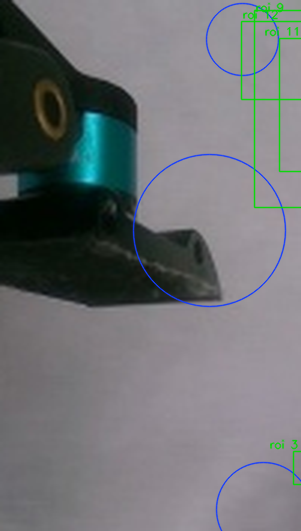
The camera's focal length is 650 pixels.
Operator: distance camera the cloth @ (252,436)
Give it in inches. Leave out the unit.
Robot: 7.4
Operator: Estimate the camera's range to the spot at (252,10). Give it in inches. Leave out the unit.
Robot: 8.6
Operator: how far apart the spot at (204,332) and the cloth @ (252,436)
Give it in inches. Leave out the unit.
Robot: 1.4
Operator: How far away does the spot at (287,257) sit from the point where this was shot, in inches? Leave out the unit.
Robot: 8.2
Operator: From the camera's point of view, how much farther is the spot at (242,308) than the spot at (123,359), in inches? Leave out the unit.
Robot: 1.0
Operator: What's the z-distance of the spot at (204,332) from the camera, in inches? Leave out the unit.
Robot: 7.3
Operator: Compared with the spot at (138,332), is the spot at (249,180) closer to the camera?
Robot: No
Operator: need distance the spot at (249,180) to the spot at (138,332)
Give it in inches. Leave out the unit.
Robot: 2.5
